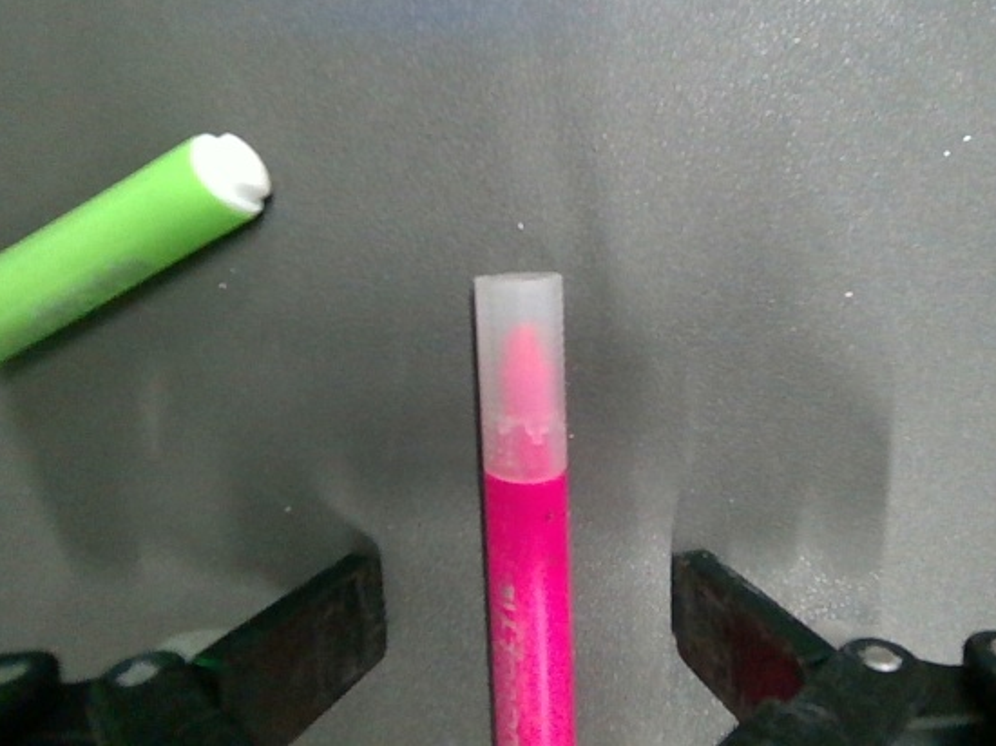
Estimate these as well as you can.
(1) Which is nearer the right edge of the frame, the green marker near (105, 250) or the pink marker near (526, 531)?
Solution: The pink marker.
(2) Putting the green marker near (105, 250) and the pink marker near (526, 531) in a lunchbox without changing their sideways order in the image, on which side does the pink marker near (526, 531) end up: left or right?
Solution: Right.
